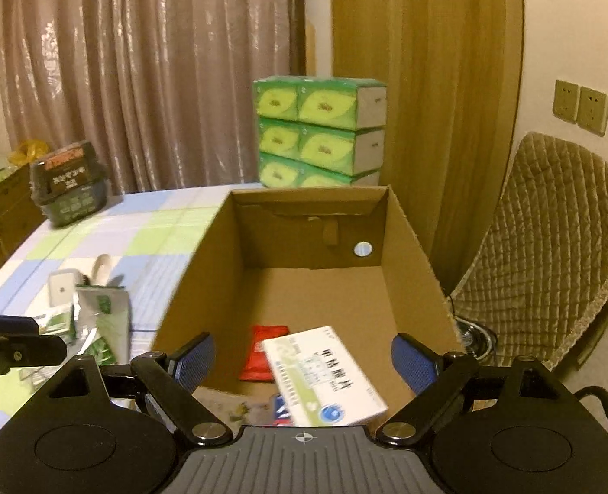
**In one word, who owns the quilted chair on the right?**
Unknown

**The spot at (376,223) is how far from the camera? Give it in m.**
0.423

**How much distance separates the camera from the spot at (443,302)? Give it in m.**
0.216

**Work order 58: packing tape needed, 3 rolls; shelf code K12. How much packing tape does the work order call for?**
3 rolls

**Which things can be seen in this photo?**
Cardboard box, white box, red packet, green packages, checked tablecloth, curtain, quilted chair, wall sockets, gripper

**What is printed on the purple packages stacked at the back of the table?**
The packages stacked at the back of the table are green, not purple.

